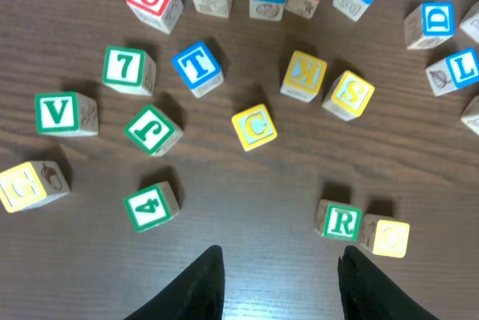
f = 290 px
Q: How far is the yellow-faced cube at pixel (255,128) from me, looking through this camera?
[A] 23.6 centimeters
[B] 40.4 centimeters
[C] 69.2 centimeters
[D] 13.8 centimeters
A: A
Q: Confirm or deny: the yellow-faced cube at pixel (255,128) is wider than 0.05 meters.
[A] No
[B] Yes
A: A
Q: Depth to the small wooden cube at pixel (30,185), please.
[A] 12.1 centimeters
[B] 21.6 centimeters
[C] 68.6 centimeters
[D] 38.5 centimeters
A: B
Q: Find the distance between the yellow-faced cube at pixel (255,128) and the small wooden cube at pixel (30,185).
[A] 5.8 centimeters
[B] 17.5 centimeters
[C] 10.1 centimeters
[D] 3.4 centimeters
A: B
